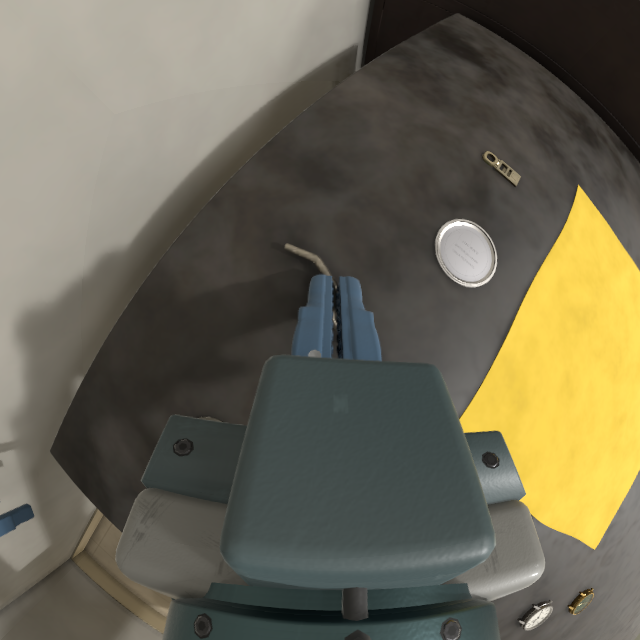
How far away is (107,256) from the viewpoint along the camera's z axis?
30.4 cm

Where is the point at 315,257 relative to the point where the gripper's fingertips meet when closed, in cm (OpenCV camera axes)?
(-1.1, -1.8, 0.2)

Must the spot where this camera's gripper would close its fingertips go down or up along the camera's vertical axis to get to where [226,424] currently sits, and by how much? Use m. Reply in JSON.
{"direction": "down", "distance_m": 0.040}

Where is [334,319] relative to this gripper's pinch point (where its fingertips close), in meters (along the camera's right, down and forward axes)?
(0.000, 0.017, 0.000)

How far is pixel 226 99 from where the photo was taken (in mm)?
290

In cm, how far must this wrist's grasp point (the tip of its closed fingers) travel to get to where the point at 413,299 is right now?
5.1

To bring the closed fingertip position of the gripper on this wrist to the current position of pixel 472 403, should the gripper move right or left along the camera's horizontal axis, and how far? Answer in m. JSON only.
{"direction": "right", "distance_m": 0.089}

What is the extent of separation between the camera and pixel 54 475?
41.2 cm

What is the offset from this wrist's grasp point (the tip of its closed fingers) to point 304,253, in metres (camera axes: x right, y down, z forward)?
(-0.017, -0.021, 0.002)

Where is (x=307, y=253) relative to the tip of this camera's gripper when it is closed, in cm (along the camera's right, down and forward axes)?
(-1.5, -2.1, 0.2)

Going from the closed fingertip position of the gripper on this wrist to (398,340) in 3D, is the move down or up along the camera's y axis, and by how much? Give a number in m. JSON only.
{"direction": "down", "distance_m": 0.029}

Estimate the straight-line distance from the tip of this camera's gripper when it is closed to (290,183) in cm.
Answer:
8.1

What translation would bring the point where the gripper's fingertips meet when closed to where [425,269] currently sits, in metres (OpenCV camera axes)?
(0.058, -0.015, 0.014)

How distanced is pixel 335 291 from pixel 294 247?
0.113 feet

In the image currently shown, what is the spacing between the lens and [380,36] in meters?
0.357

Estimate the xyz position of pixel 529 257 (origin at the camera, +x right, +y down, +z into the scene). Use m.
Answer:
(0.155, -0.046, 0.185)

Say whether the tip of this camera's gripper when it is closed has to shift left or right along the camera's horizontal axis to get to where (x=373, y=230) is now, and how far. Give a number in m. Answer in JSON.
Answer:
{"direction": "right", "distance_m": 0.026}

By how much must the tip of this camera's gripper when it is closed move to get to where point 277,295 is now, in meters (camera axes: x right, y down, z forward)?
(-0.033, 0.002, 0.011)
